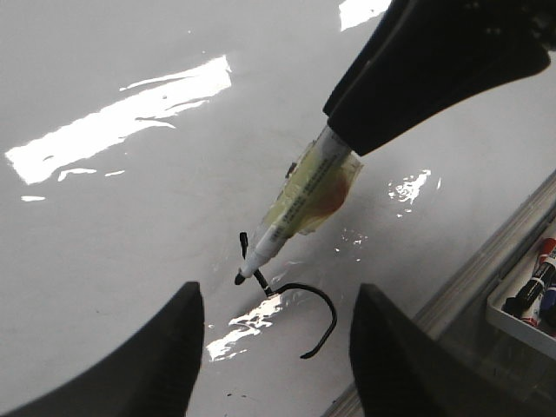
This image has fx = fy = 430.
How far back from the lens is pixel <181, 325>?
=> About 9.0 centimetres.
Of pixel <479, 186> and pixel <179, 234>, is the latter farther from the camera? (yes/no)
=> No
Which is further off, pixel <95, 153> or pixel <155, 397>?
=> That would be pixel <95, 153>.
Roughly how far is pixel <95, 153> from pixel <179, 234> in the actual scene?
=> Looks like 6.5 centimetres.
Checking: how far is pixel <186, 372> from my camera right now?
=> Pixel <186, 372> sits about 9.7 centimetres away.
